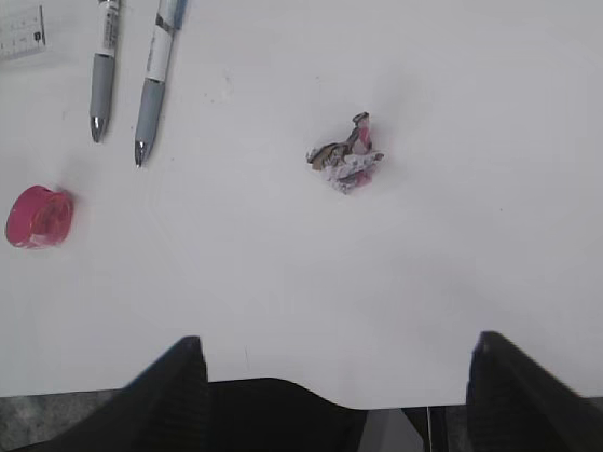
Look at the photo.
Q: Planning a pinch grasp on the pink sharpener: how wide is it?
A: About 39 mm across.
